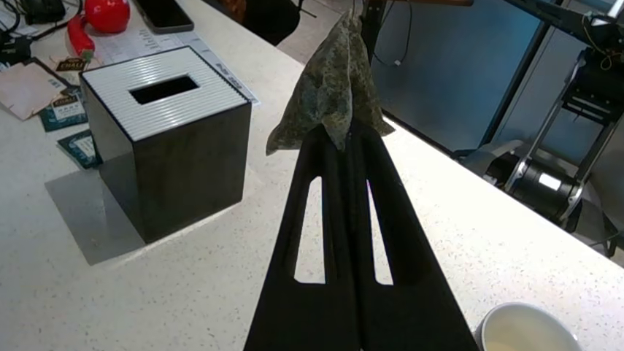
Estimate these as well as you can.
Measure how far the spot at (605, 185) and the tea bag located at (333, 85) are from each other. (in cm) Roughly is fine. Just the number. -> 168
Distance from the spot at (201, 120) to the spot at (583, 287), in cm? Roughly is fine. Just the number. -> 49
The spot at (605, 185) vs the tea bag located at (333, 85): is the first one nearer the camera? -> no
Looking at this photo, what's the depth of the spot at (201, 120), in cm? Roughly is fine. Just the number. -> 47
How far is the spot at (540, 52) from me, looking through this camera, in cm? Roughly is fine. Just the number. -> 143
Depth estimate for the spot at (583, 287), please. (in cm) Roughly is fine. Just the number. -> 58
